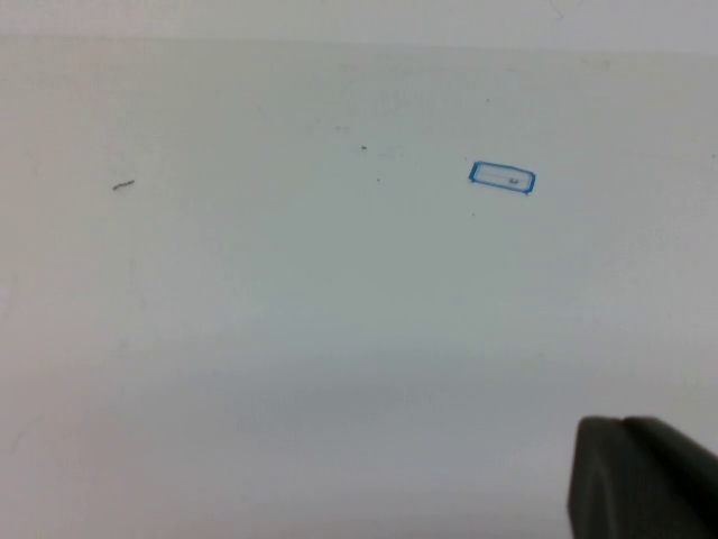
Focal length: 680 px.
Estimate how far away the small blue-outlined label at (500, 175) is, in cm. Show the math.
True span: about 3.9 cm
Edges: (472, 169), (533, 183)
Span in the image = sqrt((533 - 472)^2 + (183 - 169)^2) = 63 px
Distance from the camera = focal length * true span / span in the image = 680 * 3.9 / 63 = 42.1 cm
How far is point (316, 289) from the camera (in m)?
0.346
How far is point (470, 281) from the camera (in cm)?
35.9
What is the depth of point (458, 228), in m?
0.389
